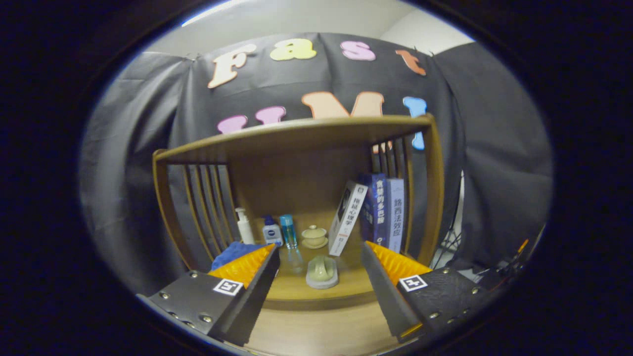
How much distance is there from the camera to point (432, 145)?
23.3 cm

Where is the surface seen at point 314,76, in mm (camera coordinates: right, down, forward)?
(-25, -538, 555)

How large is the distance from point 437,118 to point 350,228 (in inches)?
31.05

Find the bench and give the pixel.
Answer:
(316,326)

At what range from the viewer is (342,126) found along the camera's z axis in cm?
23.7

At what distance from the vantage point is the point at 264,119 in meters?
0.572

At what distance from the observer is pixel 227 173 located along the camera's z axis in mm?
525

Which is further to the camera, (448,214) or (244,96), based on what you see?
(448,214)

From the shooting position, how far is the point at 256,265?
0.098m

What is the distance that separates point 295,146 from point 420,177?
1.990ft

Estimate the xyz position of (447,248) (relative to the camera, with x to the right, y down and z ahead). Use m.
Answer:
(1.034, 0.593, 0.896)

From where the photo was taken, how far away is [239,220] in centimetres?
52.9

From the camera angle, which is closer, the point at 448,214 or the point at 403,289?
the point at 403,289

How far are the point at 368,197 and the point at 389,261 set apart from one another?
32.7cm

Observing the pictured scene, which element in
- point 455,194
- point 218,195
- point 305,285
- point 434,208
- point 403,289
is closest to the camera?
point 403,289

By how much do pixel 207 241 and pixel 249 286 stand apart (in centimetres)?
39.0

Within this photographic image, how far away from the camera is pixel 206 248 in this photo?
1.062 feet

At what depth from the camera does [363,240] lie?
502mm
